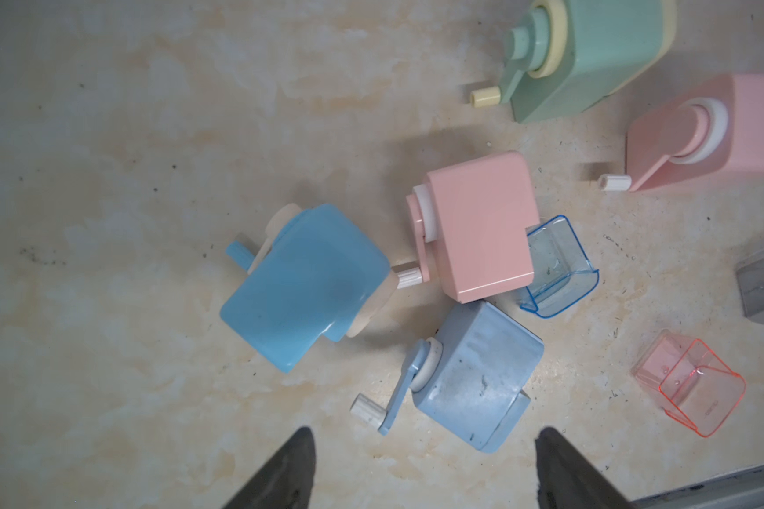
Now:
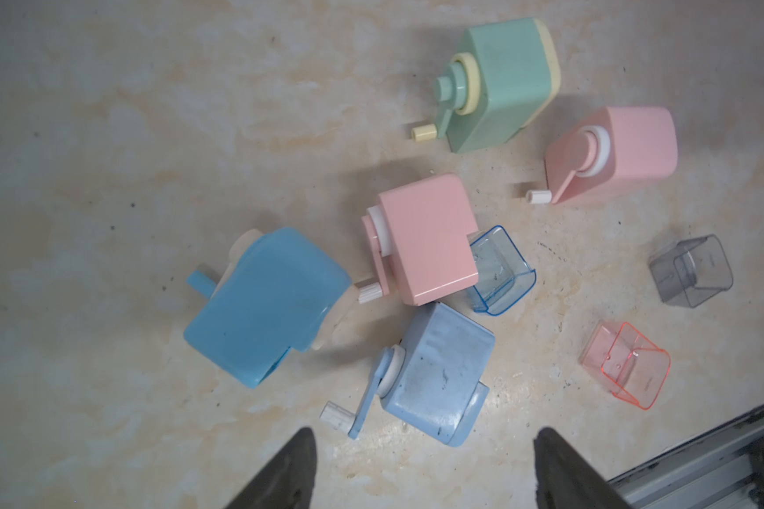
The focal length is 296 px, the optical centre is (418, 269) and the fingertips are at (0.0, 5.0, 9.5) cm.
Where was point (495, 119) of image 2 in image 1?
[578, 85]
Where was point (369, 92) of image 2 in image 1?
[425, 43]
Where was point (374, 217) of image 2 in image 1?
[420, 198]
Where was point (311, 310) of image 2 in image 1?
[346, 298]
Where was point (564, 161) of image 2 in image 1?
[657, 142]
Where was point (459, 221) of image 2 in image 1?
[517, 212]
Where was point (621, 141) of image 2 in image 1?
[744, 122]
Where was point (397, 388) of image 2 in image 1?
[432, 389]
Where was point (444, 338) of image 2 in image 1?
[487, 342]
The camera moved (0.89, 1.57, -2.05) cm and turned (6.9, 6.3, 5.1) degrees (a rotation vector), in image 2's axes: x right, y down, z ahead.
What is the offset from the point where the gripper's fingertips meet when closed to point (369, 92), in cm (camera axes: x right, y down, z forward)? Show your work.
Match in image 1: (425, 43)
Lens distortion: small
With the camera's turn undone = (425, 43) rotated by (-6.9, -6.3, -5.1) degrees = (376, 95)
Parallax in x = 376 - 369 = 7 px, too small to triangulate
Estimated depth: about 24.5 cm
Right of the camera: about -4.0 cm
Down from the camera: about -13.8 cm
From the fingertips = (right, down, depth) - fingertips = (-4.0, -13.8, 24.5) - (0.0, 5.0, 9.5) = (-4.0, -18.8, 15.0) cm
Between the fingers? no
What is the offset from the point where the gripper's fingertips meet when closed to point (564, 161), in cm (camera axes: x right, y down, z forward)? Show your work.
Match in image 1: (657, 142)
Lens distortion: small
With the camera's turn undone = (657, 142) rotated by (-6.9, -6.3, -5.1) degrees = (590, 173)
Parallax in x = 590 - 564 = 26 px
Pixels from centre = 590 - 418 = 172 px
Depth = (focal length * move right - pixels from centre * move ahead) / parallax = (296 * 0.89 - 172 * (-2.05)) / 26 = (263.44 - (-352.6)) / 26 = 616.04 / 26 = 23.7 cm
Right of the camera: about 11.7 cm
Down from the camera: about -8.1 cm
From the fingertips = (right, down, depth) - fingertips = (11.7, -8.1, 23.7) - (0.0, 5.0, 9.5) = (11.7, -13.1, 14.2) cm
Between the fingers? no
